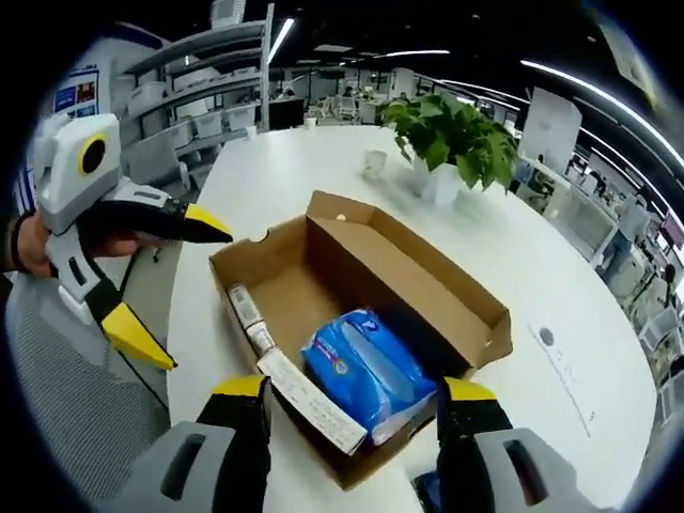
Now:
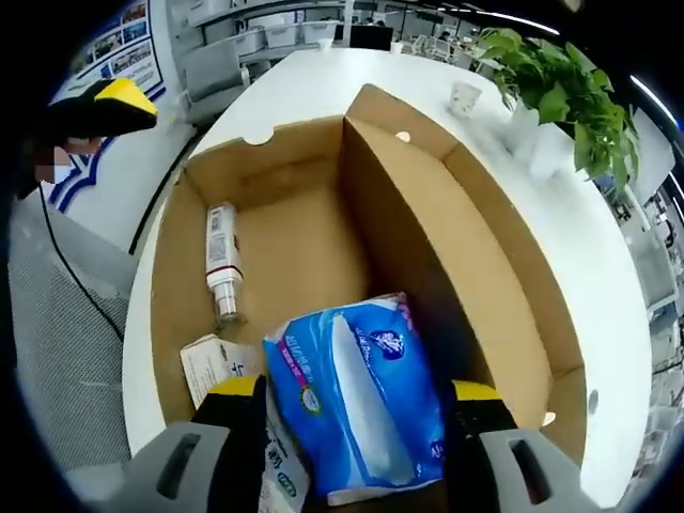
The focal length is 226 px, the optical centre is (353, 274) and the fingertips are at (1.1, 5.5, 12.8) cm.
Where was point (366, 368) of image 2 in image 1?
[365, 340]
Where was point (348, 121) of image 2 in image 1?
[309, 218]
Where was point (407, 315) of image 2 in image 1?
[374, 313]
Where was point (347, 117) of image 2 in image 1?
[308, 215]
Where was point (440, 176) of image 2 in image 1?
[371, 235]
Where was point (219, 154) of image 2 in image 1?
[233, 251]
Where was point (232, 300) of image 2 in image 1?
[269, 339]
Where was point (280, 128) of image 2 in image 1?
[271, 229]
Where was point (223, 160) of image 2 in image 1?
[236, 255]
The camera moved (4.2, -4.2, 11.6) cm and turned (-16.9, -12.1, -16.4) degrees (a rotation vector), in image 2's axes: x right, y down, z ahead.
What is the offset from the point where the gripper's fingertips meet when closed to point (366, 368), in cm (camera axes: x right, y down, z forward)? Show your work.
Same point in image 1: (365, 340)
Lens distortion: small
Without the rotation = (365, 340) rotated by (16.9, 12.1, 16.4) degrees = (403, 280)
Disparity in y = 280 - 368 = -88 px
Pixels from centre = 280 - 274 = 6 px
Depth = (focal length * move down - pixels from centre * move ahead) / disparity = (226 * (-4.2) - 6 * 11.6) / (-88) = (-949.2 - 69.6) / (-88) = -1018.8 / (-88) = 11.6 cm
Right of the camera ~ 0.7 cm
Down from the camera ~ 5.1 cm
Offset = (right, down, depth) - fingertips = (0.7, 5.1, 11.6) - (1.1, 5.5, 12.8) = (-0.4, -0.4, -1.2) cm
Between the fingers? yes
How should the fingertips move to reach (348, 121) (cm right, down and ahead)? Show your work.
Same point in image 1: (309, 218)
Lens distortion: large, but it has little effect on this depth
Without the rotation = (309, 218) rotated by (16.9, 12.1, 16.4) degrees = (384, 136)
Disparity in x = 384 - 348 = 36 px
Pixels from centre = 384 - 353 = 31 px
Depth = (focal length * move right - pixels from centre * move ahead) / disparity = (226 * 4.2 - 31 * 11.6) / 36 = (949.2 - 359.6) / 36 = 589.6 / 36 = 16.4 cm
Right of the camera ~ -0.4 cm
Down from the camera ~ -13.4 cm
Offset = (right, down, depth) - fingertips = (-0.4, -13.4, 16.4) - (1.1, 5.5, 12.8) = (-1.5, -18.9, 3.6) cm
Between the fingers? no
